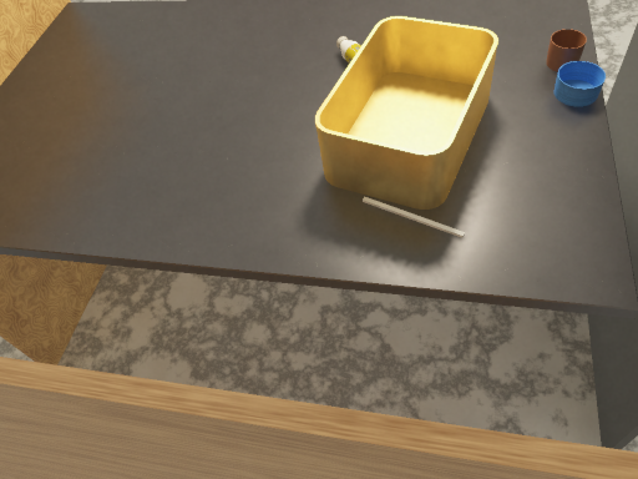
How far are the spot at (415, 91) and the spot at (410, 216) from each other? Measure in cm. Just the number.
35.3

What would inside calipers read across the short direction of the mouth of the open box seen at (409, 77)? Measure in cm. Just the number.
23.8

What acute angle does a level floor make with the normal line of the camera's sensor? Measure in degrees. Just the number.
53

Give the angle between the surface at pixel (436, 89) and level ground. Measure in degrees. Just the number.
0

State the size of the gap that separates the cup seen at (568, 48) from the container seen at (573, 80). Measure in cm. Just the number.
2.3

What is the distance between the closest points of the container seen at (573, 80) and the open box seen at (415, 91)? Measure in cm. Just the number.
13.3

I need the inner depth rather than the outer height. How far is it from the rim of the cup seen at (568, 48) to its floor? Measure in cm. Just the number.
5.4

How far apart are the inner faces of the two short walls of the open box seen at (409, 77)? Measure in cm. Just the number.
35.8

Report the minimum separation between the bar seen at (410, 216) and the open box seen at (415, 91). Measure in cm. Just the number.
0.9

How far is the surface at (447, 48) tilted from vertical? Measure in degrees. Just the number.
0

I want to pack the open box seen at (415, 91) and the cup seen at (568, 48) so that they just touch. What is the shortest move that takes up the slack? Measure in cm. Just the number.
15.7

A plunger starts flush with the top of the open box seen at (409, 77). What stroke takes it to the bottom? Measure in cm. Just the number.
13.5

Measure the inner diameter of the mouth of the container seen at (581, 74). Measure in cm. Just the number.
8.8

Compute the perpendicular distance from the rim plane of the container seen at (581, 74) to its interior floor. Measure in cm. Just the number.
4.5

